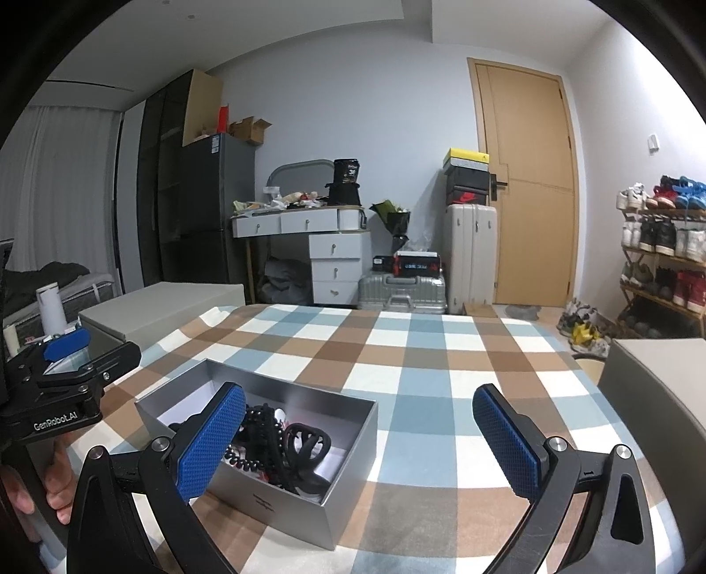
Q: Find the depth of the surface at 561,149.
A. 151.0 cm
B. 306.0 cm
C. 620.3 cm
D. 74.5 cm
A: A. 151.0 cm
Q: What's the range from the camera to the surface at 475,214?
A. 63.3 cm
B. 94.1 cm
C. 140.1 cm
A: C. 140.1 cm
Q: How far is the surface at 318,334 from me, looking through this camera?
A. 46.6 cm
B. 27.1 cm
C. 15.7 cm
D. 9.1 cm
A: A. 46.6 cm
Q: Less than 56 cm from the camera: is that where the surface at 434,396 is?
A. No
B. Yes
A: B. Yes
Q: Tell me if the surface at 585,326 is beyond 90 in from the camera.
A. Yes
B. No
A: B. No
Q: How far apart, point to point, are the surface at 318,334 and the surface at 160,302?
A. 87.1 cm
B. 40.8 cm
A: B. 40.8 cm
